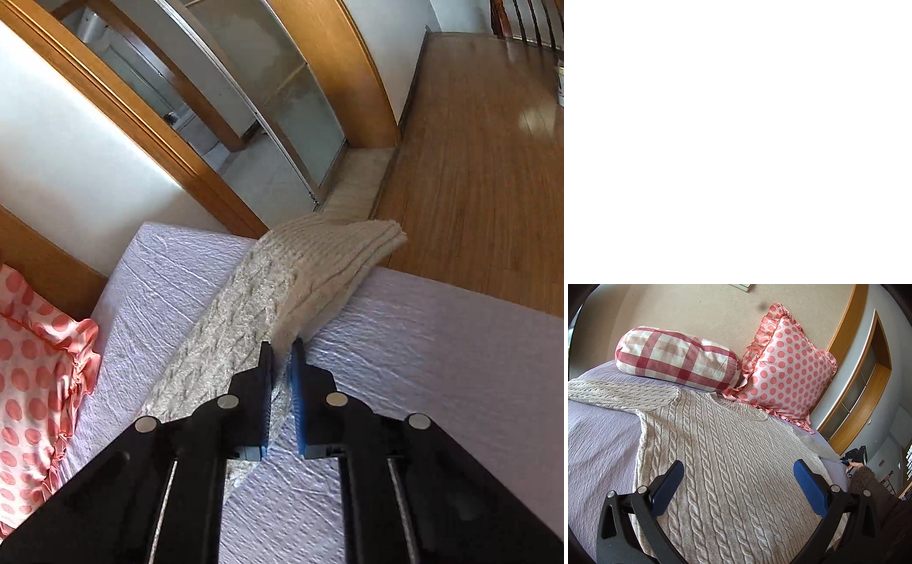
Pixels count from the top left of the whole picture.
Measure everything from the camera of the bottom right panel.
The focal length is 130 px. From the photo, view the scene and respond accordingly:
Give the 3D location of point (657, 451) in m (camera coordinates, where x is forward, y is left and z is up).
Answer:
(0.155, 0.113, -0.037)

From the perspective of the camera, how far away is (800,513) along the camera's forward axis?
0.178 meters

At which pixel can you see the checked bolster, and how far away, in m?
(678, 359), 0.303 m

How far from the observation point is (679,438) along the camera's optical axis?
0.198 meters

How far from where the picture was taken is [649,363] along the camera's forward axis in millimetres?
267

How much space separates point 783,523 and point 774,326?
589 mm

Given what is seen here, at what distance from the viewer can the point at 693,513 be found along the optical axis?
4.64 inches

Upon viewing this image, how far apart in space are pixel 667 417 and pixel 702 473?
126mm

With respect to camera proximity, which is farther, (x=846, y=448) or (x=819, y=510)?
(x=846, y=448)

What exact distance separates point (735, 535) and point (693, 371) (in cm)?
38.1

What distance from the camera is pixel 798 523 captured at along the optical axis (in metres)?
0.157

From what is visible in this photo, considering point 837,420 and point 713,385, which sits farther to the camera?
point 837,420

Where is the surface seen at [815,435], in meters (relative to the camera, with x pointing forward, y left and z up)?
(0.661, -0.434, -0.059)

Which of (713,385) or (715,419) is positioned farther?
(713,385)

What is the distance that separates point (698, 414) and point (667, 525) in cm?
23.0

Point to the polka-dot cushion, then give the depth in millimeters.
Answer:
(785, 370), 449 millimeters

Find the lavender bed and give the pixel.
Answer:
[596, 447]

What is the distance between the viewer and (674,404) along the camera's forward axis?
0.265 m

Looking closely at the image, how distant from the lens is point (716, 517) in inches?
4.94

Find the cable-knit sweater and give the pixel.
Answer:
[731,456]

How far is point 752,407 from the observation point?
468 millimetres
